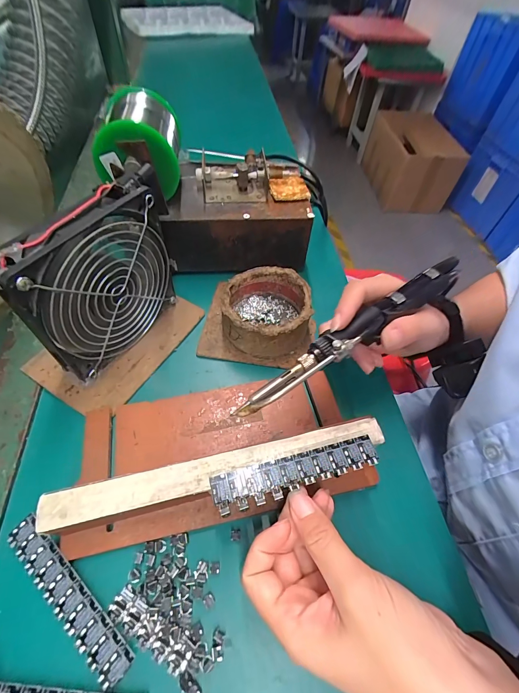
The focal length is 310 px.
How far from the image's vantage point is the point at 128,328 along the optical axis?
272 millimetres

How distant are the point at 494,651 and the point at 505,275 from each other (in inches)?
12.68

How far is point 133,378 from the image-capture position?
272 mm

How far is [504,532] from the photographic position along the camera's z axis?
195mm

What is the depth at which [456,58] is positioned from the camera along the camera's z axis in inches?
69.63

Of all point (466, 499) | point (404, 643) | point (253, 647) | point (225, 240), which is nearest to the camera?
point (404, 643)

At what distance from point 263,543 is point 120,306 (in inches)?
7.91

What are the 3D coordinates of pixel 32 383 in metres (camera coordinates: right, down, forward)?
(-0.195, 0.032, 0.262)

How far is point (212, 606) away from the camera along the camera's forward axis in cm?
18.5

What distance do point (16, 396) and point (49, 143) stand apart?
0.40 metres

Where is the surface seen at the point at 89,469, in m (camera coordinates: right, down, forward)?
(-0.126, 0.091, 0.226)

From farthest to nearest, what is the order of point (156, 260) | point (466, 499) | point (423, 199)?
point (423, 199), point (156, 260), point (466, 499)

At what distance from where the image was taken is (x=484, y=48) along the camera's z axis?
1.61m

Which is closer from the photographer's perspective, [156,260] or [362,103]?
[156,260]

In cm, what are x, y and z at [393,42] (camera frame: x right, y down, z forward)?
(79.8, -181.8, 193.1)

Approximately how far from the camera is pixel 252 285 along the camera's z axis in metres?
0.32

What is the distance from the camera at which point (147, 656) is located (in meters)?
0.17

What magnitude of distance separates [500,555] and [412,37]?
108.78 inches

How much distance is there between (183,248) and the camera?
1.072 ft

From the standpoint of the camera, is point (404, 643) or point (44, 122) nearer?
point (404, 643)

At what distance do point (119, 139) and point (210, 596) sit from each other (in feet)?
1.08

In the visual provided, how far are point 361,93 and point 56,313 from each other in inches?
95.76

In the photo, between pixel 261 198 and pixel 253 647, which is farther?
pixel 261 198
